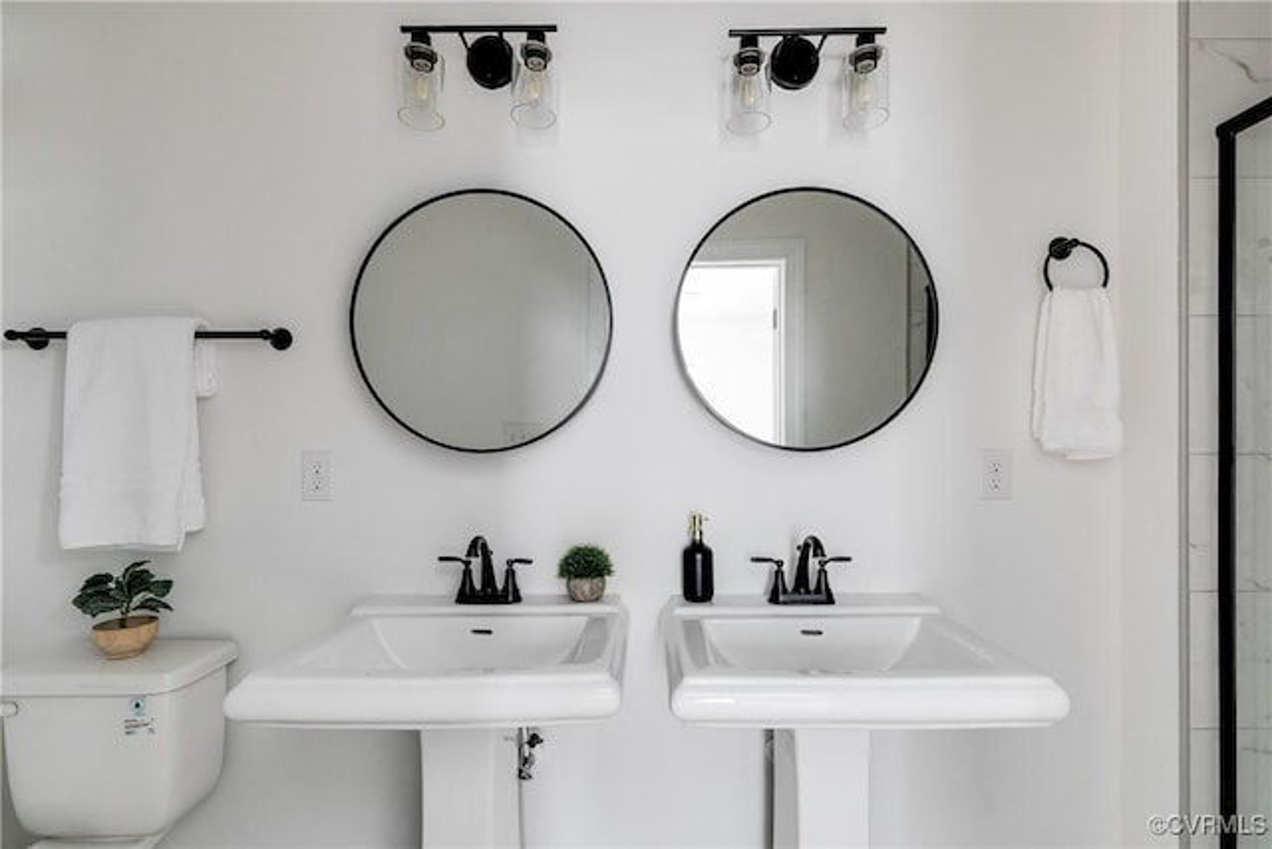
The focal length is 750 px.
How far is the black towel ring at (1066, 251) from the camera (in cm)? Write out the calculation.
Opposite edges: (1041, 266), (1109, 266)
True span ≈ 15.2 cm
Span in the image = 1109 − 1041 = 68 px
Depth = focal length × true span ÷ span in the image = 750 × 15.2 ÷ 68 = 167.6 cm
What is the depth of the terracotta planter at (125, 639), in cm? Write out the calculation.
Opposite edges: (92, 640), (158, 629)
True span ≈ 14.1 cm
Span in the image = √((158 − 92)² + (640 − 629)²) = 67 px
Depth = focal length × true span ÷ span in the image = 750 × 14.1 ÷ 67 = 157.8 cm
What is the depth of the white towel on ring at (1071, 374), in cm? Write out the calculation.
Opposite edges: (1077, 288), (1076, 460)
True span ≈ 37.2 cm
Span in the image = √((1077 − 1076)² + (460 − 288)²) = 172 px
Depth = focal length × true span ÷ span in the image = 750 × 37.2 ÷ 172 = 162.2 cm
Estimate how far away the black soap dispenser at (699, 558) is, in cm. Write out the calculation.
Opposite edges: (697, 512), (697, 604)
True span ≈ 19.9 cm
Span in the image = 604 − 512 = 92 px
Depth = focal length × true span ÷ span in the image = 750 × 19.9 ÷ 92 = 162.2 cm
